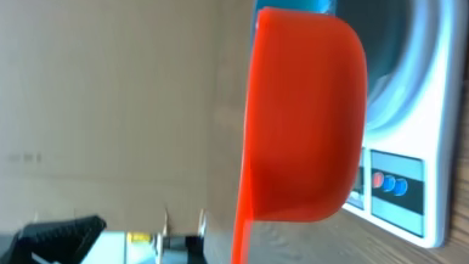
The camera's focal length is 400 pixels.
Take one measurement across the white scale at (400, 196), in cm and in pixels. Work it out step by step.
True span: about 5.2 cm
Edge pixels: (377, 85), (459, 99)
Span in the image = sqrt((459 - 377)^2 + (99 - 85)^2) = 83 px
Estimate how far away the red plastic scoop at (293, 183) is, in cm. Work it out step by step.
True span: about 2.7 cm
Edge pixels: (241, 179), (348, 189)
Span in the image = sqrt((348 - 241)^2 + (189 - 179)^2) = 107 px
Distance from the camera = focal length * true span / span in the image = 400 * 2.7 / 107 = 10.1 cm
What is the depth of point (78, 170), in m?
1.059
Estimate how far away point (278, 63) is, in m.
0.094
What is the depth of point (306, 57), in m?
0.094
